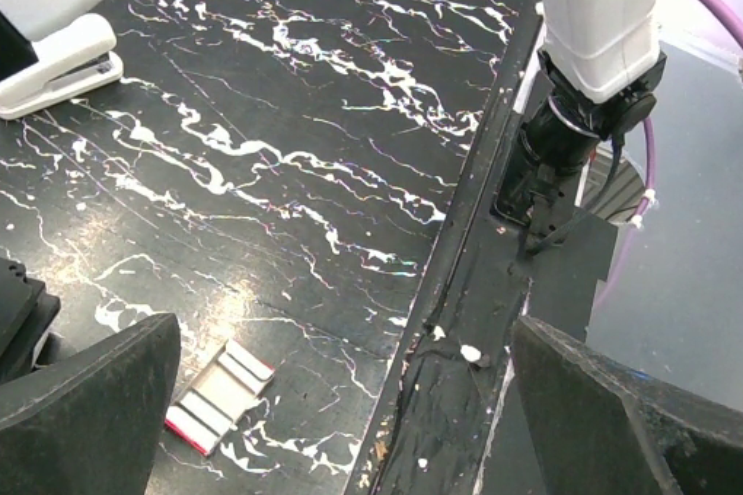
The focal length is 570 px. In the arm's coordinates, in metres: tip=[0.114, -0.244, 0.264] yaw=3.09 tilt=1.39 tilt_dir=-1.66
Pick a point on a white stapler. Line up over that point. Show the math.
White stapler: pixel (50, 66)
Spot straight below the gripper: (264, 477)
Gap right in the image ≈ -0.187 m
Gap up in the image ≈ 0.280 m
Image right, in the arm's axes = (cos(yaw), sin(yaw)) = (cos(3.09), sin(3.09)) = (-0.999, 0.052)
Image up, in the arm's axes = (-sin(yaw), cos(yaw)) = (-0.052, -0.999)
Move = gap right × image right + gap up × image up = -0.187 × (-0.999, 0.052) + 0.280 × (-0.052, -0.999) = (0.172, -0.289) m
New position = tip + move = (0.114, -0.244) + (0.172, -0.289) = (0.286, -0.533) m
Length of the move = √(0.172² + (-0.289)²) = 0.336 m
Lined up to begin with (within 0.02 m)? 0.336 ≥ 0.02, so no
